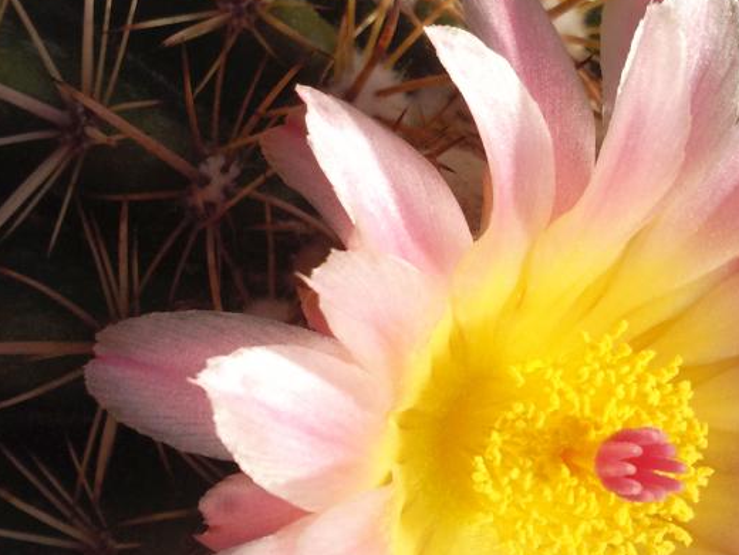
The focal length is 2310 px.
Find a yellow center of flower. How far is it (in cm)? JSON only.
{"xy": [556, 461], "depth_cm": 16.1}
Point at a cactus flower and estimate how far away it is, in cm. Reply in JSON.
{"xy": [593, 477], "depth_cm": 15.9}
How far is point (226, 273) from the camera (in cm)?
17.2
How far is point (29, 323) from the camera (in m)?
0.170
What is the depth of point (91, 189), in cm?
17.8
